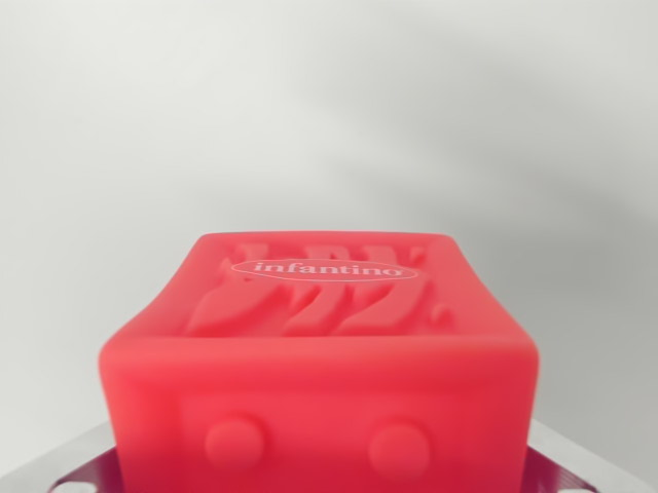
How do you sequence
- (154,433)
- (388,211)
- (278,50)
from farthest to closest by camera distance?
(388,211)
(278,50)
(154,433)

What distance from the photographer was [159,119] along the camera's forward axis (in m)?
0.25

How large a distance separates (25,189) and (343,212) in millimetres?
156

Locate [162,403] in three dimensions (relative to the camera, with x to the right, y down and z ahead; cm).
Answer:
(-2.3, 2.0, 6.8)

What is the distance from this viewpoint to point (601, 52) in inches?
9.38

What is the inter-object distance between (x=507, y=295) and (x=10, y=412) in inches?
10.94

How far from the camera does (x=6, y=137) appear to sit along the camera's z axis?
249 millimetres

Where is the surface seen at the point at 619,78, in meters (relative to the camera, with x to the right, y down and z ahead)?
(0.130, -0.078, 0.241)

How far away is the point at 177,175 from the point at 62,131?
0.06m

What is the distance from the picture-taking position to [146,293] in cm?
27.1

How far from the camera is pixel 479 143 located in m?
0.25

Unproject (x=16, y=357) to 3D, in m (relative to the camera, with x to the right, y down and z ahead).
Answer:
(-0.172, 0.059, 0.281)

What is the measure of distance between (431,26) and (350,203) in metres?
0.09

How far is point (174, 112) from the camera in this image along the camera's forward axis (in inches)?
9.68

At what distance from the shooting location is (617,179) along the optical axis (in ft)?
0.83

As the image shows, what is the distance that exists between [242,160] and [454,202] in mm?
106

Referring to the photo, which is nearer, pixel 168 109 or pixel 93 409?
pixel 168 109

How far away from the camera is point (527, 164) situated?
25.3 centimetres

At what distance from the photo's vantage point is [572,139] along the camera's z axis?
24.9 centimetres

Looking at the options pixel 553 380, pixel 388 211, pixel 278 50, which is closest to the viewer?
pixel 278 50

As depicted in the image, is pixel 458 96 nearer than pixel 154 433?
No

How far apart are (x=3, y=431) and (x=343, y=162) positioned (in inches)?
9.56

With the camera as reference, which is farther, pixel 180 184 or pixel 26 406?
pixel 26 406
